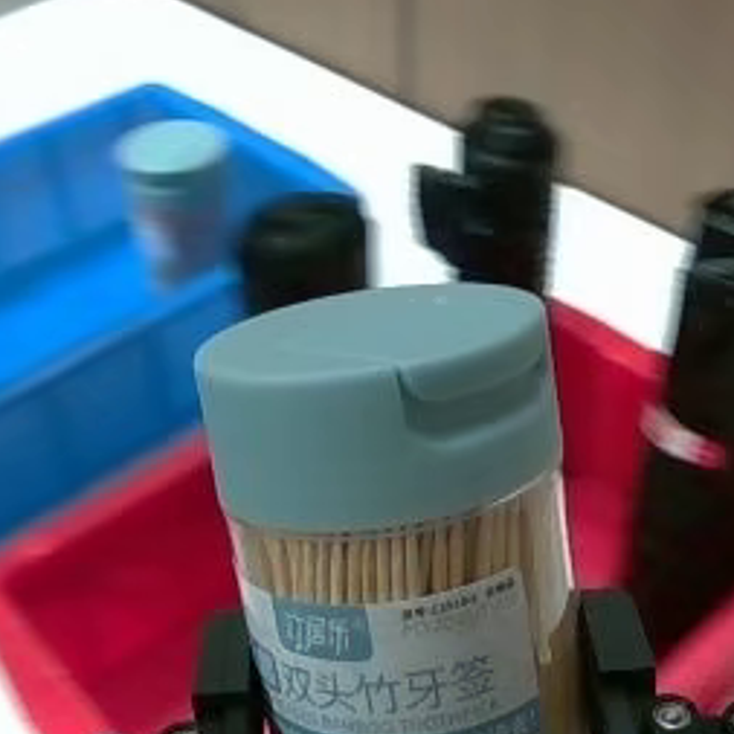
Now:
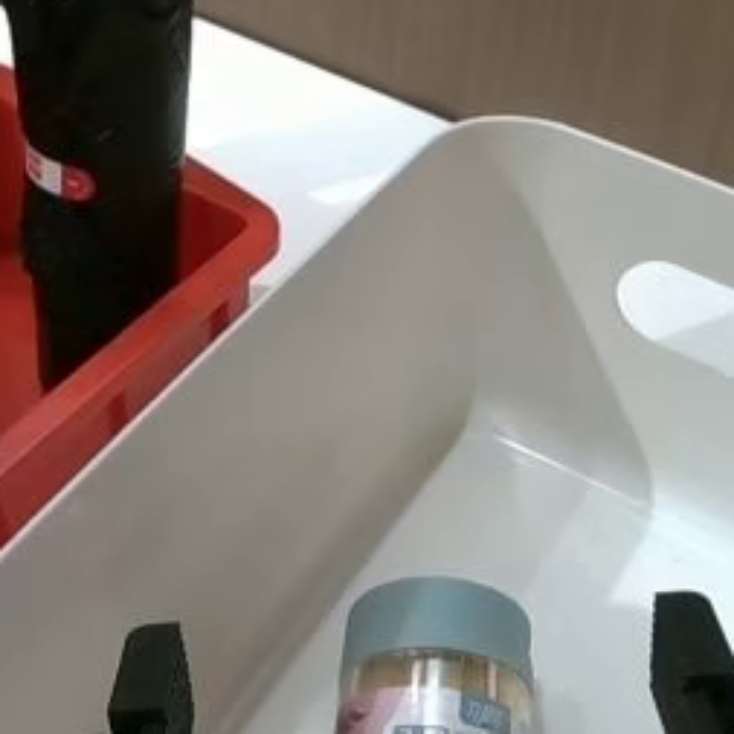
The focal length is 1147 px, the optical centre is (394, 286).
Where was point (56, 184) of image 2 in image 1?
[683, 449]
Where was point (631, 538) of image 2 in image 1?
out of view
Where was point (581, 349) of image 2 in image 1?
out of view
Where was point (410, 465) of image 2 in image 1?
out of view
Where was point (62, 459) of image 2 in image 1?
hidden
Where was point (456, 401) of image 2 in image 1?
out of view
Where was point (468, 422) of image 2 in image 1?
out of view
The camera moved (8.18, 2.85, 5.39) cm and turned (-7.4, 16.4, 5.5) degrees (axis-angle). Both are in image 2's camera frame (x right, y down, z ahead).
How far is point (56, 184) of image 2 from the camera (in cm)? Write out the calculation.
In image 1: (683, 449)
Lens distortion: small
With the camera's turn undone = (683, 449) rotated by (7.4, -16.4, -5.5) degrees = (354, 285)
Shift in x = 354 - 56 = 298 px
Pixels from centre = 354 - 394 = -40 px
Depth = (focal length * move right - pixels from centre * move ahead) / shift = (1147 * 8.18 - (-40) * 5.39) / 298 = (9382.46 - (-215.6)) / 298 = 9598.06 / 298 = 32.2 cm
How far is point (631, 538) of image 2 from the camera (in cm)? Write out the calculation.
In image 1: out of view, so can't triangulate
Depth by eye: about 36.3 cm
